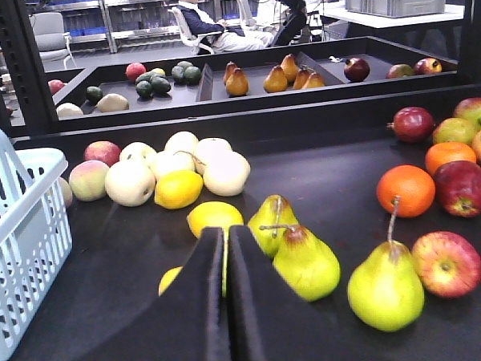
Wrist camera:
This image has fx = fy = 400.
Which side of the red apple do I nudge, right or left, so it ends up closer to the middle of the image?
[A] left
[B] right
B
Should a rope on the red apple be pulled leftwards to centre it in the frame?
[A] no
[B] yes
B
